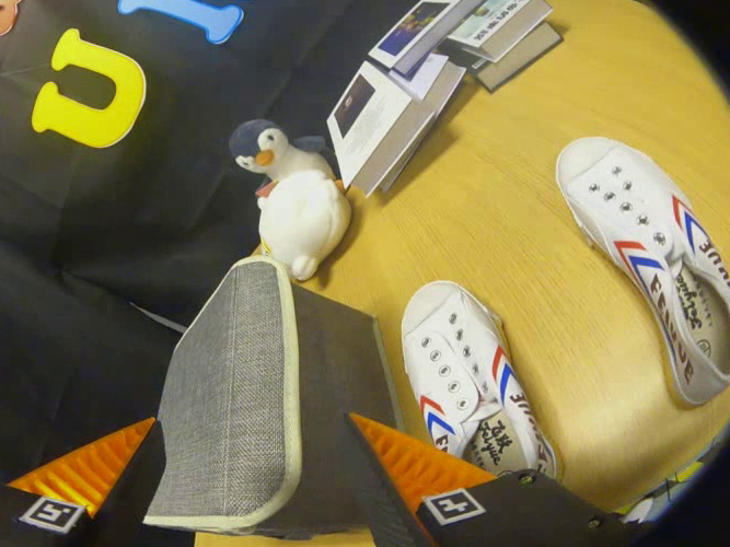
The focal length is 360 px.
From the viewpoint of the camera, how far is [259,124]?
53.8cm

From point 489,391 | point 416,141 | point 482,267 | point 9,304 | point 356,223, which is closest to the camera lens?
point 489,391

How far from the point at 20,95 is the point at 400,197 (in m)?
0.97

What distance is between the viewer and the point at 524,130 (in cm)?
34.2

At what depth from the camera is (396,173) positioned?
0.49m

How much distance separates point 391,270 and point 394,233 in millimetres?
60

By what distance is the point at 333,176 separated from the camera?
0.58m

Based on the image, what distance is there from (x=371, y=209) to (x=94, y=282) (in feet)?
3.06

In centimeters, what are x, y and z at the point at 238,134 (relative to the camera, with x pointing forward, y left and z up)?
(53.7, 19.7, 27.4)

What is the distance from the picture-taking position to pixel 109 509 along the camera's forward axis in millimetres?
57

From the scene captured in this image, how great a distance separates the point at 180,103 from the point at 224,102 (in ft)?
0.34

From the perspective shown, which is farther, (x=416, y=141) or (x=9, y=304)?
(x=9, y=304)

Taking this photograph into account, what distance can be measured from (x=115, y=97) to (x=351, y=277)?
0.72m

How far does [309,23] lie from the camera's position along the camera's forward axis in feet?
1.91

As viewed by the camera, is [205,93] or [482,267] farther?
[205,93]

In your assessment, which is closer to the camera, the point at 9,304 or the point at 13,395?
the point at 13,395

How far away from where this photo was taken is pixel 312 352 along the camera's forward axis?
10.87 inches

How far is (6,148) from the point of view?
1.806 ft

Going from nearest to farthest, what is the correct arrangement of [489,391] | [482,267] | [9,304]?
[489,391] → [482,267] → [9,304]

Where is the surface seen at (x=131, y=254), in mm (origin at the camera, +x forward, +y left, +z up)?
(878, 665, 70)

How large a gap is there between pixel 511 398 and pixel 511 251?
17.6 centimetres

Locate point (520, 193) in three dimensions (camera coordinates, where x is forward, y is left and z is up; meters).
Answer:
(0.329, -0.161, 0.089)

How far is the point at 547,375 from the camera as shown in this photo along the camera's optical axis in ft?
0.78
